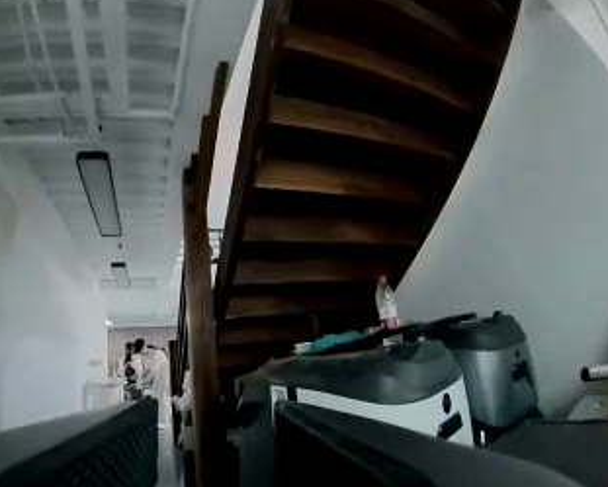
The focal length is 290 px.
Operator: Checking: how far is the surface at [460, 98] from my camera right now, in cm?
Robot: 147.4 cm
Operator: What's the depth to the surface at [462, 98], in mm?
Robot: 1488 mm
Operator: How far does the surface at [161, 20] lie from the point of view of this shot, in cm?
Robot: 113.0 cm
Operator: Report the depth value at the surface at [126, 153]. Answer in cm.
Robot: 189.3 cm
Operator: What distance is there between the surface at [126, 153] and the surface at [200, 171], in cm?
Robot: 83.5 cm
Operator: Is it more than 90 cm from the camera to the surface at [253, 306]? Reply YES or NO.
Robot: YES
